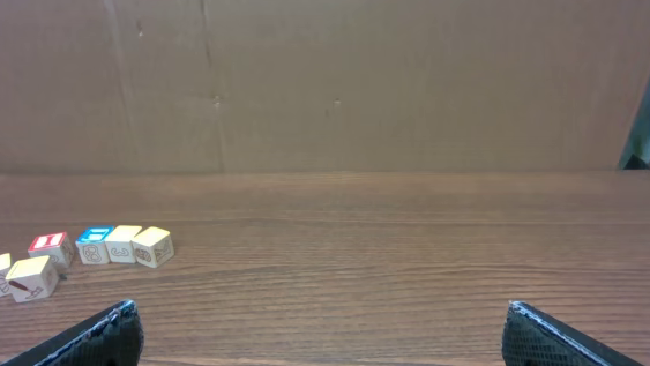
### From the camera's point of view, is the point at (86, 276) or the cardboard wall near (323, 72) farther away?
the cardboard wall near (323, 72)

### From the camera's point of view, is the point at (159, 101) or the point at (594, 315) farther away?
the point at (159, 101)

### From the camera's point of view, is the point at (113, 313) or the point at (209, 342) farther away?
the point at (209, 342)

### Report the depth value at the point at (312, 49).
around 55 cm

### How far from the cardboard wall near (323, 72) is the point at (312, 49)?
around 4 cm

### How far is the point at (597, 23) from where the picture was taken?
around 53 cm

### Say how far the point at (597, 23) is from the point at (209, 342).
around 64 cm

